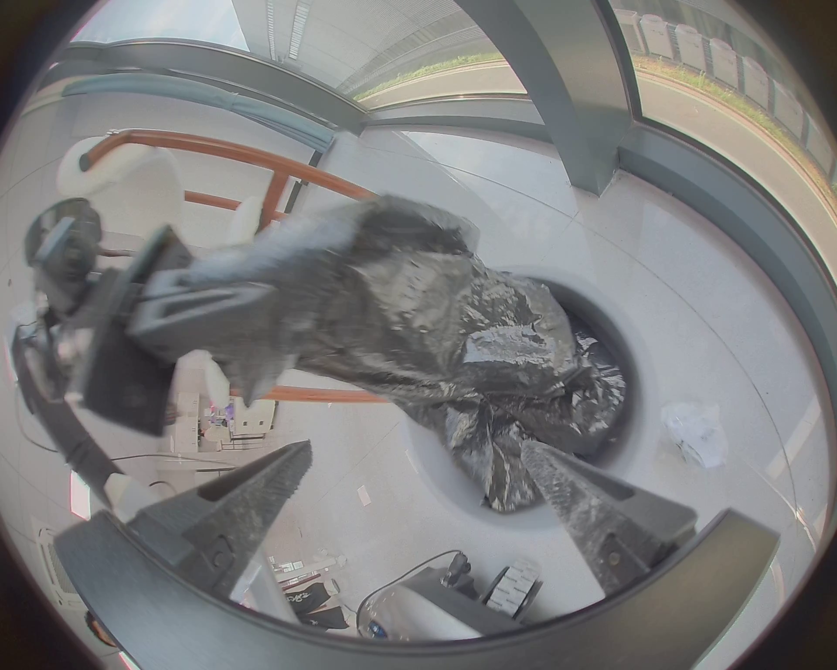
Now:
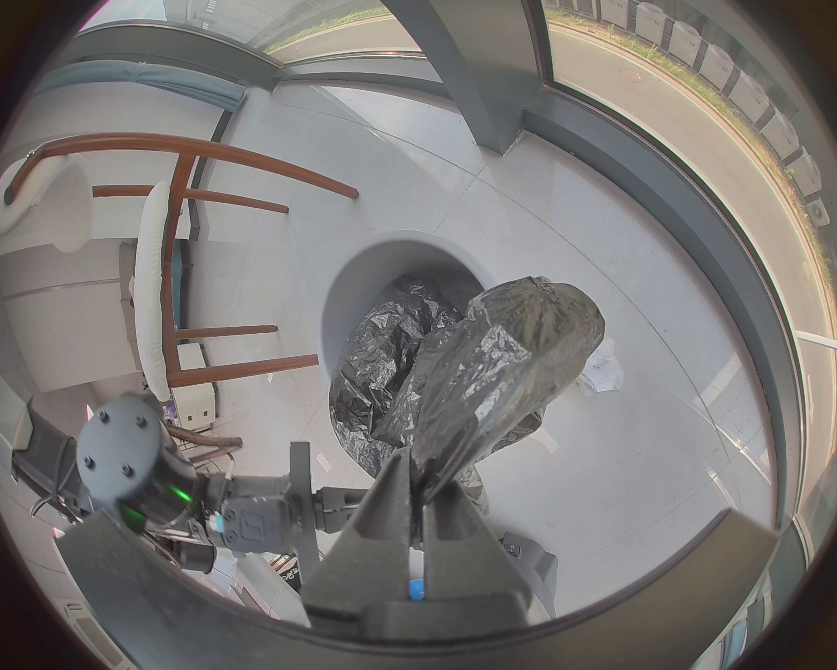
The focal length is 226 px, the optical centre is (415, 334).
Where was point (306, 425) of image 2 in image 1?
[360, 459]
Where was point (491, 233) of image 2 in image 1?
[590, 279]
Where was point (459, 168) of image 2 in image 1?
[554, 209]
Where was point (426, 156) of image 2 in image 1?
[518, 196]
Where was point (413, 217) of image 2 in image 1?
[505, 259]
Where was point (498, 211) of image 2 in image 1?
[598, 255]
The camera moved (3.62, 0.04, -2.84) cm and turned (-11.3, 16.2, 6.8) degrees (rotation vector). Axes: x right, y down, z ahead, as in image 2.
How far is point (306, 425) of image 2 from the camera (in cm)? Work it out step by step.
Match in image 1: (360, 459)
Lens distortion: too large to triangulate
Depth by eye ≈ 68.6 cm
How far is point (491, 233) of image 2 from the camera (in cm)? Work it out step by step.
Match in image 1: (590, 279)
Lens distortion: too large to triangulate
Depth by eye ≈ 34.3 cm
